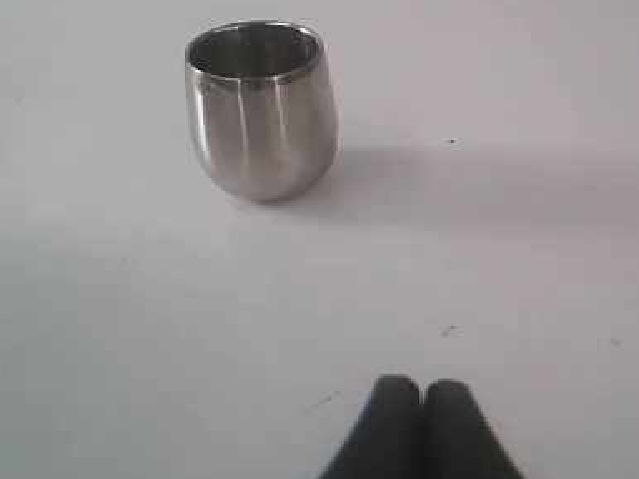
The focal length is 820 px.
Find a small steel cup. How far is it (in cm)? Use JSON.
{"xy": [260, 83], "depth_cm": 38.7}
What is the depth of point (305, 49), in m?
0.43
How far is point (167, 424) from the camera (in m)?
0.32
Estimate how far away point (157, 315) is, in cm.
37.0
